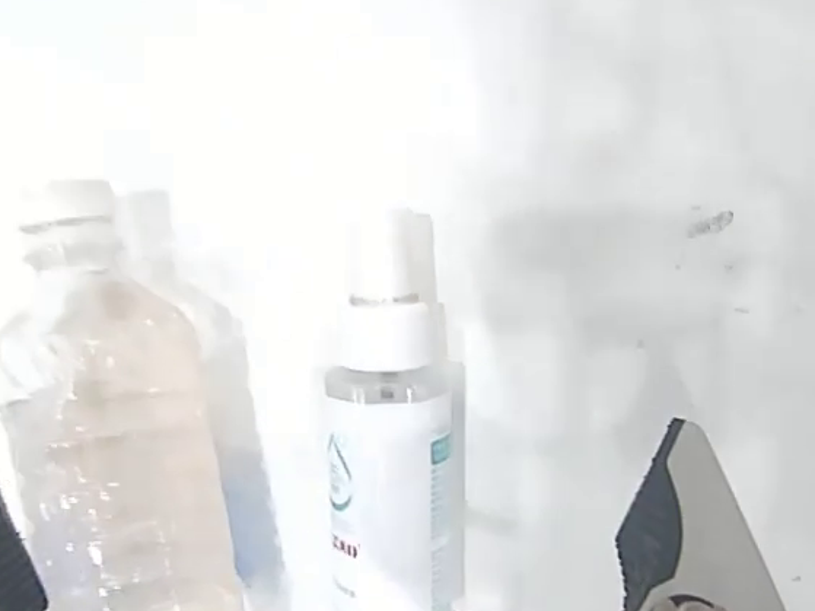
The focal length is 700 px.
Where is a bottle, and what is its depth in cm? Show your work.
Location: (152, 506)
Edge pixels: (18, 486), (213, 450)
Size in the image = sqrt((213 - 18)^2 + (486 - 450)^2) = 198 px
Actual size: about 6.3 cm
Distance from the camera = focal length * actual size / size in the image = 700 * 6.3 / 198 = 22.3 cm
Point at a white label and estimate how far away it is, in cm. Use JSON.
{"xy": [391, 452], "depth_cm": 19.5}
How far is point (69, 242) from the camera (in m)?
0.204
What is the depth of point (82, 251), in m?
0.207
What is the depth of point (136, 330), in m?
0.227
